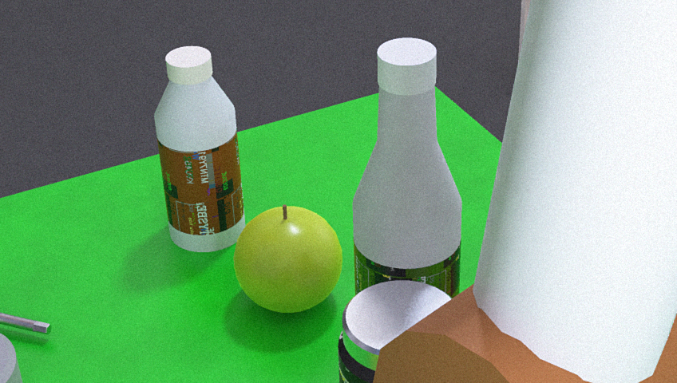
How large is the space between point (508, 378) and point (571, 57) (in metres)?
0.13

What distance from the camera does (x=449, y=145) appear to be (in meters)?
0.99

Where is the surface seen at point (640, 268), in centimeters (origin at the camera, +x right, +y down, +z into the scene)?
(10.6, 2.7, 43.3)

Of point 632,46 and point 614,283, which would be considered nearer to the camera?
point 632,46

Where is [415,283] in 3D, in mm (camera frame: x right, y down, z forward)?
(41, 49, 662)

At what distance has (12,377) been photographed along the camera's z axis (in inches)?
28.95

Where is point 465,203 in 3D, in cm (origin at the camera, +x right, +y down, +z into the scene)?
(9.4, 0.9, 91.9)

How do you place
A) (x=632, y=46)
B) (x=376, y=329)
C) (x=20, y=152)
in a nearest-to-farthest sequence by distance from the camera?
(x=632, y=46) < (x=376, y=329) < (x=20, y=152)

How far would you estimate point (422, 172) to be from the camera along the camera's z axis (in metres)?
0.65

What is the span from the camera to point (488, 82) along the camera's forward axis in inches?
108.92

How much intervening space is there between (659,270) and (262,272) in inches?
15.10

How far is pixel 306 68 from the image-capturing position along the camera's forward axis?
2849 mm

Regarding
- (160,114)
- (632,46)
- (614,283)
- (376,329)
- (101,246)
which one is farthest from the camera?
(101,246)

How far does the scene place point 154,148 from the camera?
258.3 cm

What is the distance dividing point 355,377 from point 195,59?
279 millimetres

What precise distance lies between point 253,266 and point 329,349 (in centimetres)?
7.2

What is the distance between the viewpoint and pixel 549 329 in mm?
457

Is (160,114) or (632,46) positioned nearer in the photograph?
(632,46)

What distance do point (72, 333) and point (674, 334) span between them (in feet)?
1.44

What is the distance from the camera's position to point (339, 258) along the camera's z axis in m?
0.80

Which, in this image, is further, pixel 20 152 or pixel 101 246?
pixel 20 152

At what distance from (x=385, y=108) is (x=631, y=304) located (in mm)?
224

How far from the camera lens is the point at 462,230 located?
2.921ft
